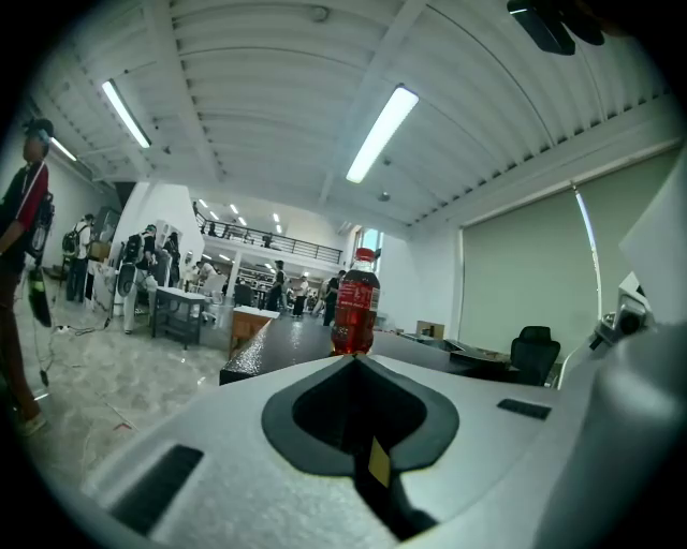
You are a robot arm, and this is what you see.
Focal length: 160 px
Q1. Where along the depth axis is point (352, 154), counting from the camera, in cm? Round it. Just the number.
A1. 173

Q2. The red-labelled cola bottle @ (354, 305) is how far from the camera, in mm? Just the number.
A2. 215

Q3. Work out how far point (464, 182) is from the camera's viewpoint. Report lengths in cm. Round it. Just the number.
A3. 177

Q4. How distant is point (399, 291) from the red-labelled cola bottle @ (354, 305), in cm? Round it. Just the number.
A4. 316

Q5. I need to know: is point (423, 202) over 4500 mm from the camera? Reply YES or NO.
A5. NO

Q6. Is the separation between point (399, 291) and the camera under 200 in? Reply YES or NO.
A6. YES

